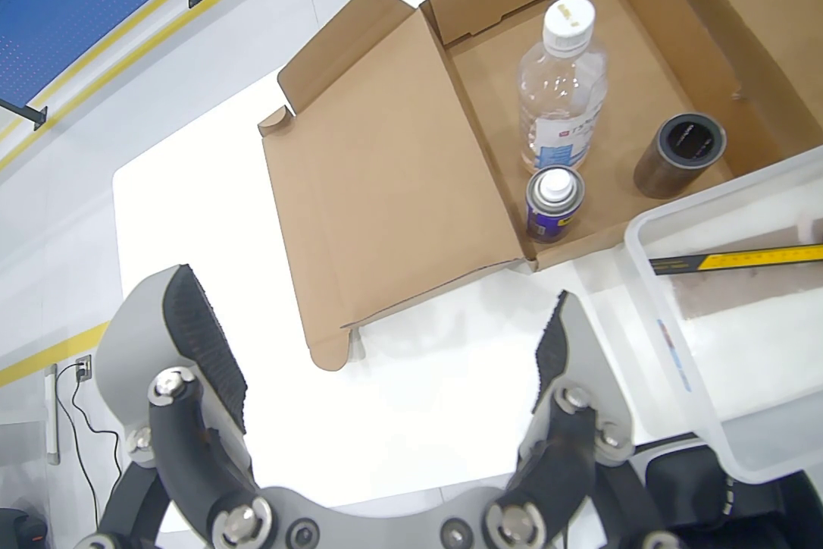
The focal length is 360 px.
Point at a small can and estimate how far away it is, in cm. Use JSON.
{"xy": [555, 192], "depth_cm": 27.9}
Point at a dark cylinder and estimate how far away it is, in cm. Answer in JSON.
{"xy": [689, 142], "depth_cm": 29.6}
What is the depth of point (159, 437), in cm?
7.4
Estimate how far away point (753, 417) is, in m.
0.299
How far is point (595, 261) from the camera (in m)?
0.359
